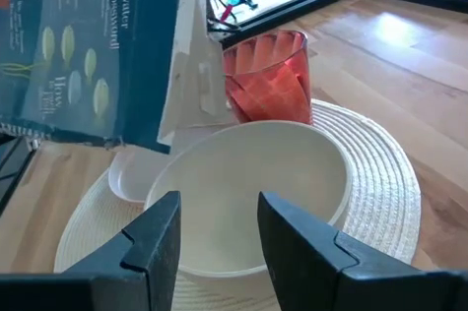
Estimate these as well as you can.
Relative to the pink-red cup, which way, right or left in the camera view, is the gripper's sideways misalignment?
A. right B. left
B. left
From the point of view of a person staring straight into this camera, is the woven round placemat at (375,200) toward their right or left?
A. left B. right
A. left
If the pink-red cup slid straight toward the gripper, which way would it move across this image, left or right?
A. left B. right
A. left
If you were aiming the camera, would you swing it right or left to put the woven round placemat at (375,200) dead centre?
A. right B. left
A. right
